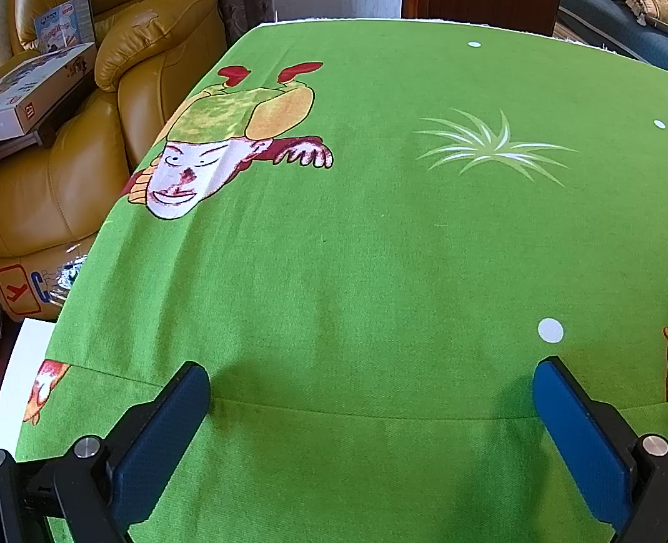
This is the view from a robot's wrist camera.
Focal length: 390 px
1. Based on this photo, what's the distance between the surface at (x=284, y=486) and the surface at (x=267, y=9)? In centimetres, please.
152.4 centimetres.
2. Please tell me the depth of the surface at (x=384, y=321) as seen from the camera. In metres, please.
0.121 metres.
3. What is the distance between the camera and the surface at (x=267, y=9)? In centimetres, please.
119.0 centimetres.
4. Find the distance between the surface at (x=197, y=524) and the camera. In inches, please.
3.5 inches.
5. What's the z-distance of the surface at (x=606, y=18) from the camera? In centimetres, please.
84.5 centimetres.
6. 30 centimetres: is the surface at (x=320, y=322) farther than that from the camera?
No.
